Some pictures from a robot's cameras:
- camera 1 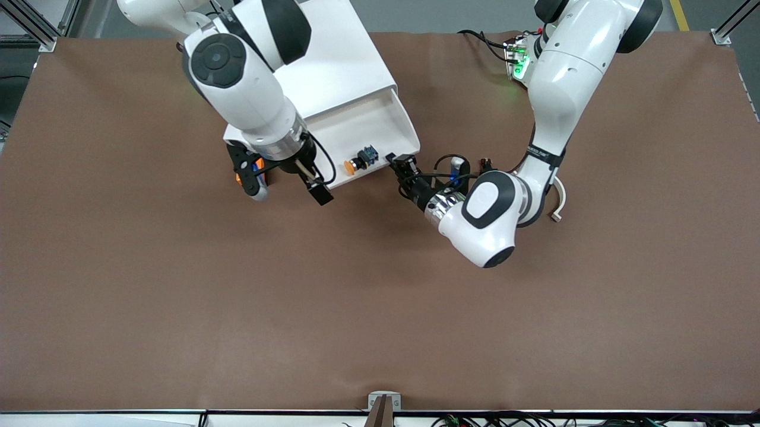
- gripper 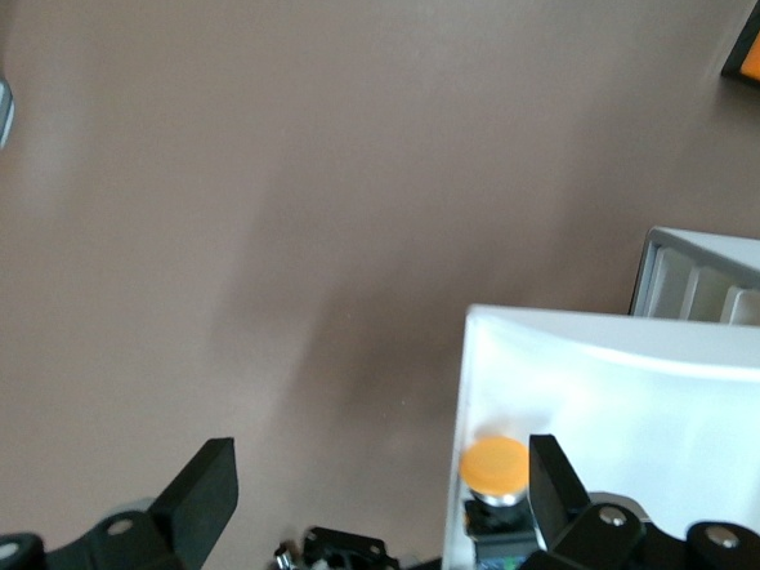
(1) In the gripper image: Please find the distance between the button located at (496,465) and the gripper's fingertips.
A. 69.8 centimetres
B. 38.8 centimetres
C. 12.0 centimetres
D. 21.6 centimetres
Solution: C
